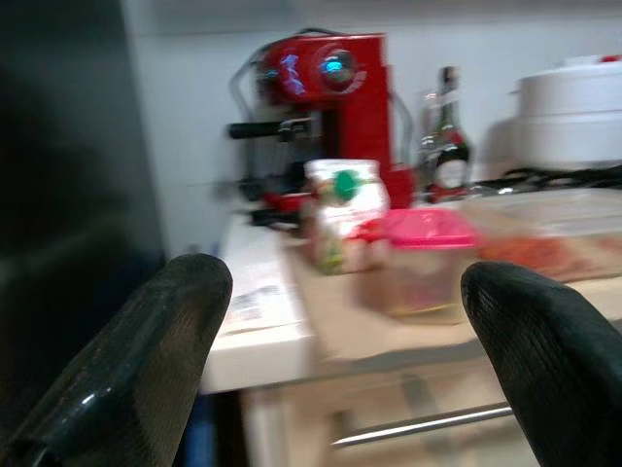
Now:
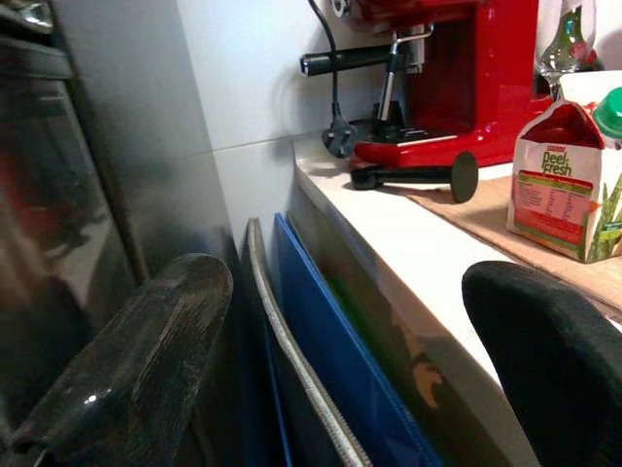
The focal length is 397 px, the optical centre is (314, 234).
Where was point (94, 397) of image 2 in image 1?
on the gripper
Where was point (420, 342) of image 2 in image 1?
hidden
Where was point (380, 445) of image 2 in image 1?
hidden
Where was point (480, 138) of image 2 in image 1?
hidden
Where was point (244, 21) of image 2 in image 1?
[196, 95]
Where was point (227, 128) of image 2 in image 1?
[178, 172]
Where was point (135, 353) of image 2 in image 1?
on the gripper
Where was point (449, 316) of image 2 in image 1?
hidden
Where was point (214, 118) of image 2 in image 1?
[167, 163]
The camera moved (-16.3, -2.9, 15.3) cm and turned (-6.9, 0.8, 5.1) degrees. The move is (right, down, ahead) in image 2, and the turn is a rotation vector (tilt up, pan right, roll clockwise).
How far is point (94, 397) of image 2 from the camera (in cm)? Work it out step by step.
Same point in image 1: it moves with the camera, so can't triangulate
Estimated depth ≈ 5.5 cm
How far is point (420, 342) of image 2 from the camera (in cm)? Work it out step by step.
Same point in image 1: hidden, so can't triangulate
Estimated depth ≈ 23.3 cm
